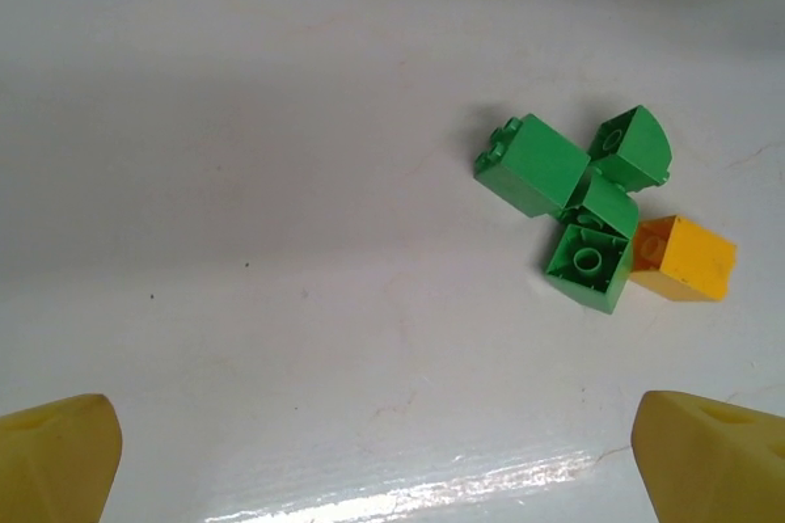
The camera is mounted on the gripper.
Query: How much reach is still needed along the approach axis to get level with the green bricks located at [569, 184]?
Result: 16.4cm
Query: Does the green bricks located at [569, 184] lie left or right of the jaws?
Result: right
